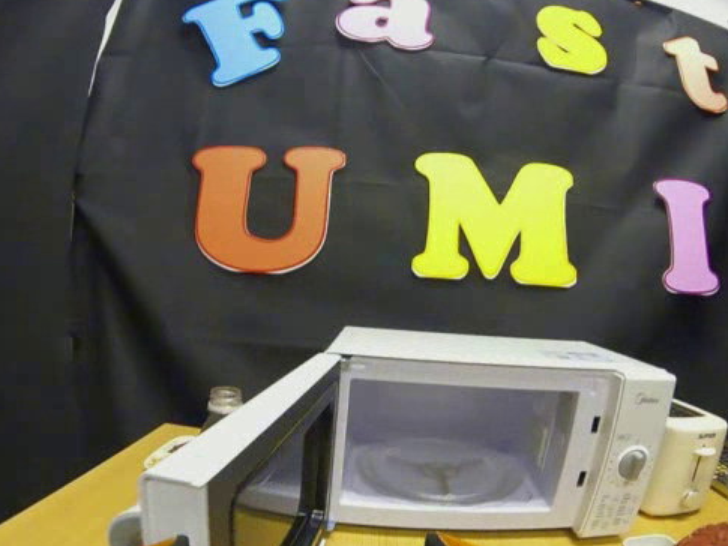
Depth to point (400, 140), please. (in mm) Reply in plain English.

The depth of point (400, 140) is 953 mm.

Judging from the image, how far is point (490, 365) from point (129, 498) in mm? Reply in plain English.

The distance of point (490, 365) from point (129, 498) is about 463 mm.

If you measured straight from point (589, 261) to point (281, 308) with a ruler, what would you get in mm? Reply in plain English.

distance from point (589, 261) to point (281, 308) is roughly 635 mm

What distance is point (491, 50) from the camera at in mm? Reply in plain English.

Seen from the camera, point (491, 50) lies at a depth of 976 mm.

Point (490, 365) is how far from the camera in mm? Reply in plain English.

The depth of point (490, 365) is 459 mm.

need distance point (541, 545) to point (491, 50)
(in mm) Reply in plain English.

Between point (541, 545) and point (491, 50), the distance is 1079 mm.

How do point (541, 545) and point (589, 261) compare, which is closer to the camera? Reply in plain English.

Comparing point (541, 545) with point (589, 261), the nearer to the camera is point (541, 545).

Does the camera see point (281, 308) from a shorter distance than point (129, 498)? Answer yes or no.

no

